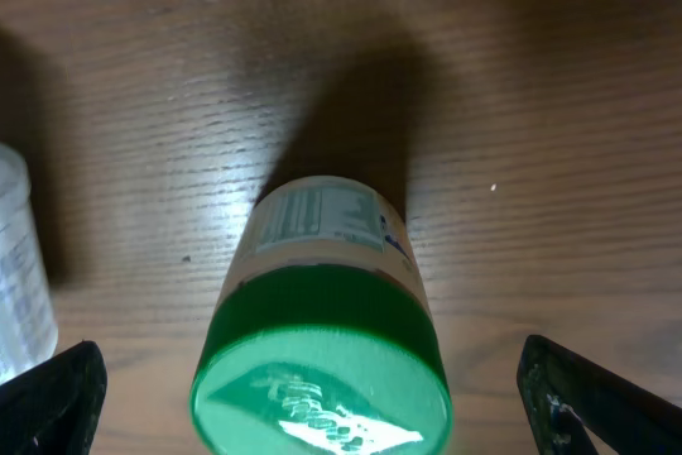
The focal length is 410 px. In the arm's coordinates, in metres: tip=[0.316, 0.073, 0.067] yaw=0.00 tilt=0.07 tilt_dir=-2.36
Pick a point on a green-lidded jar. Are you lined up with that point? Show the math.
Green-lidded jar: pixel (321, 381)
Spot straight below the gripper: (303, 376)
Error right in the image: about 0.004 m
Error up in the image: about -0.001 m
Image right, in the arm's axes = (cos(yaw), sin(yaw)) = (cos(0.00), sin(0.00)) = (1.000, 0.000)
Image up, in the arm's axes = (-sin(yaw), cos(yaw)) = (0.000, 1.000)
Move = error right * image right + error up * image up = 0.004 * (1.000, 0.000) + (-0.001) * (0.000, 1.000) = (0.004, -0.001) m
Goal = tip + move = (0.316, 0.073) + (0.004, -0.001) = (0.320, 0.072) m
Distance to move = sqrt(0.004^2 + (-0.001)^2) = 0.004 m
Lined up (within 0.02 m)? 0.004 < 0.02, so yes
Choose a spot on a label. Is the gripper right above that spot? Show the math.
Label: pixel (323, 221)
Spot straight below the gripper: (303, 376)
Error right in the image: about 0.003 m
Error up in the image: about 0.019 m
Image right, in the arm's axes = (cos(yaw), sin(yaw)) = (cos(0.00), sin(0.00)) = (1.000, 0.000)
Image up, in the arm's axes = (-sin(yaw), cos(yaw)) = (0.000, 1.000)
Move = error right * image right + error up * image up = 0.003 * (1.000, 0.000) + 0.019 * (0.000, 1.000) = (0.003, 0.019) m
Goal = tip + move = (0.316, 0.073) + (0.003, 0.019) = (0.319, 0.092) m
Distance to move = sqrt(0.003^2 + 0.019^2) = 0.019 m
Lined up (within 0.02 m)? 0.019 < 0.02, so yes
